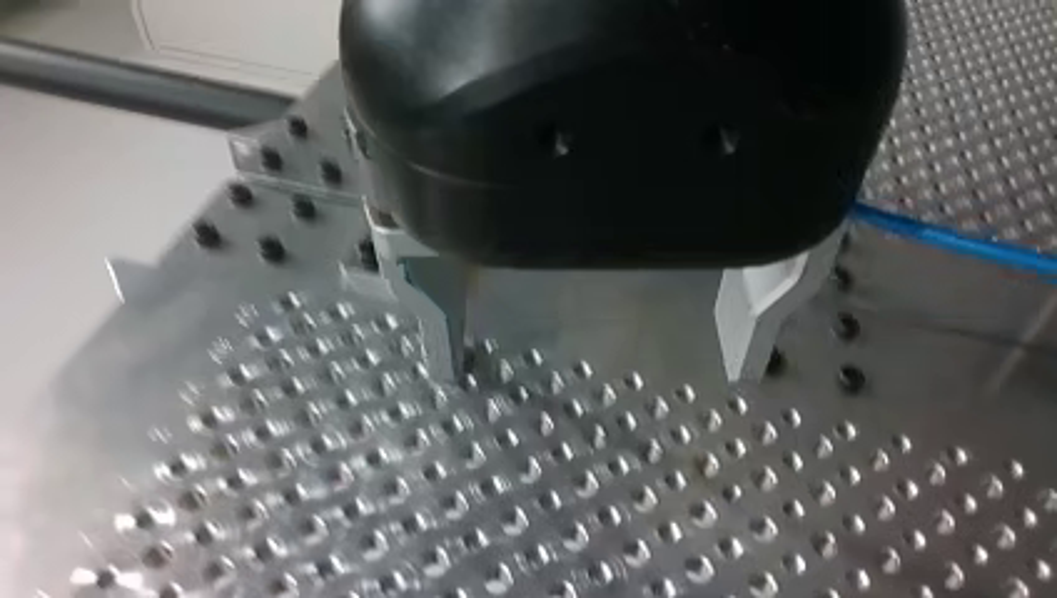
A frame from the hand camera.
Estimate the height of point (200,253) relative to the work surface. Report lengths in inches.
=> Measured up from the work surface, point (200,253) is at 0.0 inches.
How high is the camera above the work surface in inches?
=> The camera is 8.7 inches above the work surface.
